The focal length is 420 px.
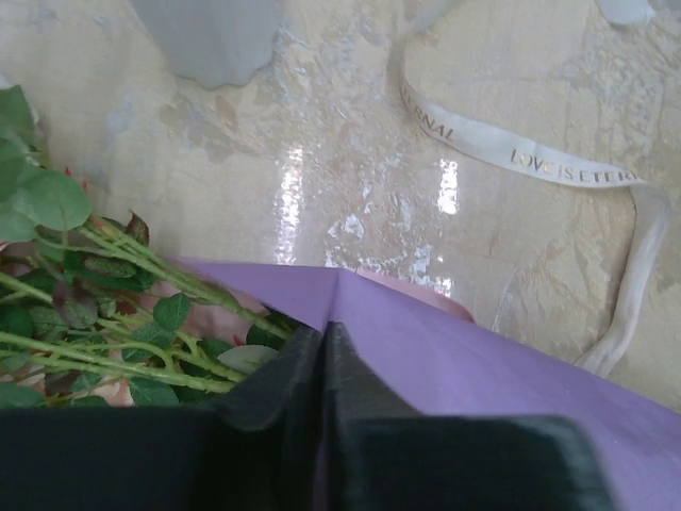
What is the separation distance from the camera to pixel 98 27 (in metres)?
0.29

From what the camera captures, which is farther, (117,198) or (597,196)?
(597,196)

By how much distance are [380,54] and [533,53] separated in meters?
0.12

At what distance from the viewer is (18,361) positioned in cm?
19.9

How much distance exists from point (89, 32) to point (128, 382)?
0.24 metres

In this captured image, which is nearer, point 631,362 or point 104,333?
point 104,333

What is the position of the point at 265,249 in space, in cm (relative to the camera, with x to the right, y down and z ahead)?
(-5.5, -0.6, 28.1)

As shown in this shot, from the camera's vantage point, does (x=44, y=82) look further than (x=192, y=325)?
Yes

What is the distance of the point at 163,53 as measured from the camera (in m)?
0.26

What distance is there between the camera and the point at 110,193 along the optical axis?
0.28 metres

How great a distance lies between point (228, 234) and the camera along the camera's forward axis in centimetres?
28.0

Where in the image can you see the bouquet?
[478, 372]

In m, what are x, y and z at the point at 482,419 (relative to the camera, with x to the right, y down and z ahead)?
(0.011, 0.013, 0.033)

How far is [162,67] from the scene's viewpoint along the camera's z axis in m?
0.29

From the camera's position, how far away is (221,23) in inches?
8.84

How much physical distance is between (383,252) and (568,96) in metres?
0.19

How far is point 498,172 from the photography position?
30.0cm

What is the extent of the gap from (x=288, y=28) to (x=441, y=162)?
0.15 metres
